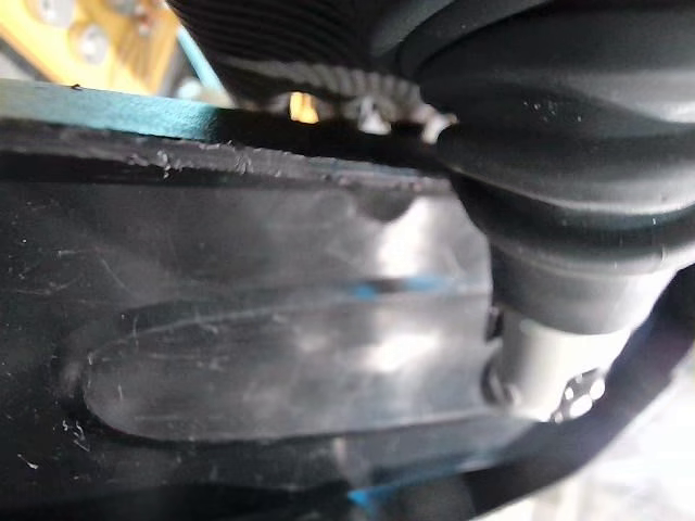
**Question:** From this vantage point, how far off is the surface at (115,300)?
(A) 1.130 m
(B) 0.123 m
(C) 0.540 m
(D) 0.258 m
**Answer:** B

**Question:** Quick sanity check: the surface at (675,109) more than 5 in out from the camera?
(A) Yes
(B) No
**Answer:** B

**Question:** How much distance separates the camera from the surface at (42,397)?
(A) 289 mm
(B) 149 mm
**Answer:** B

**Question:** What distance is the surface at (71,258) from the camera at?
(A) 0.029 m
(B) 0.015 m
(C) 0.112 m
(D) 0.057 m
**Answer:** C

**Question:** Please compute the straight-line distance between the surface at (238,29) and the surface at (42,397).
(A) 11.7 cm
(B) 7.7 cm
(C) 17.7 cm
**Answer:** C

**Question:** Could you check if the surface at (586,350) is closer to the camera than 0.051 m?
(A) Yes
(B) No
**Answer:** B

